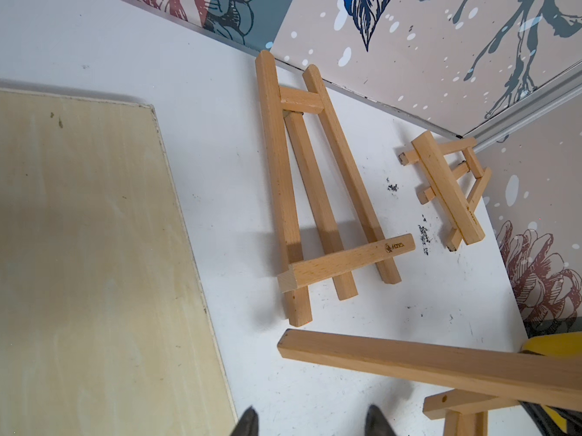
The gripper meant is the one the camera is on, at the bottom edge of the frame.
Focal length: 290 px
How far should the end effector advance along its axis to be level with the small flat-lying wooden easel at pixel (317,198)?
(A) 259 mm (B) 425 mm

A

